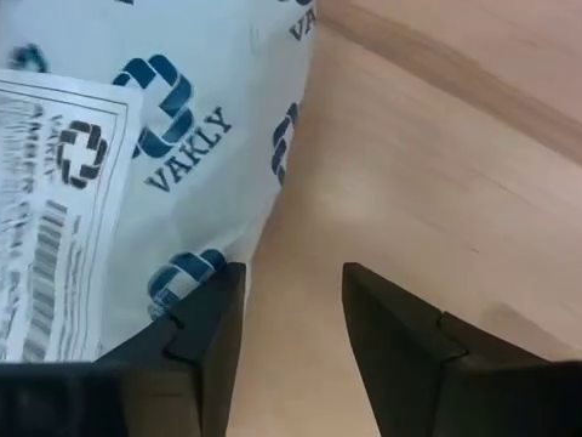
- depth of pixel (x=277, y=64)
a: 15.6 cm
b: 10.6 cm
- b
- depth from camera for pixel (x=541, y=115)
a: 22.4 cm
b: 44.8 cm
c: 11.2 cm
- c
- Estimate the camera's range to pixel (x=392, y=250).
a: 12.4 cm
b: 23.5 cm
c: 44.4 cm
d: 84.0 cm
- a
